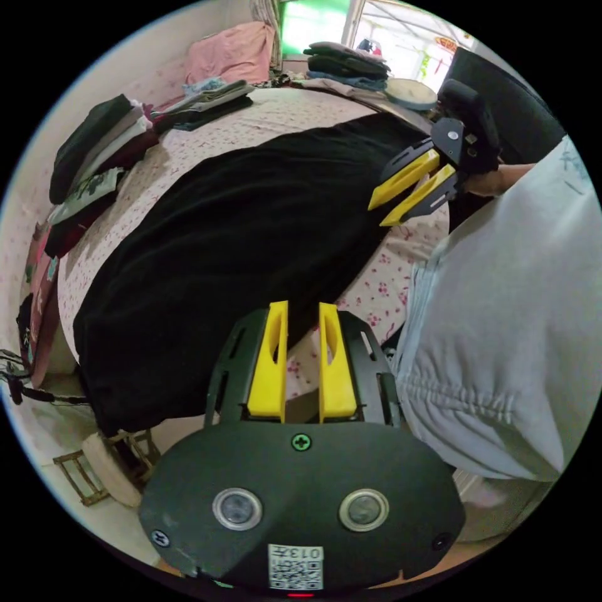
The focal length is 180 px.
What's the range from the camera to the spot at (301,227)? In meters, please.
Around 0.240 meters.
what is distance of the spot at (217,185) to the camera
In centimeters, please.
24.3 centimeters.
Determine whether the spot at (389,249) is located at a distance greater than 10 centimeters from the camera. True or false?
True.
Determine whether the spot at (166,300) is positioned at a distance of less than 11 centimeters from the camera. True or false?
False.
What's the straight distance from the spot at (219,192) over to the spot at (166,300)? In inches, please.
About 7.6 inches.
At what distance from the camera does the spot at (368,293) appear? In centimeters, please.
That's 24.9 centimeters.
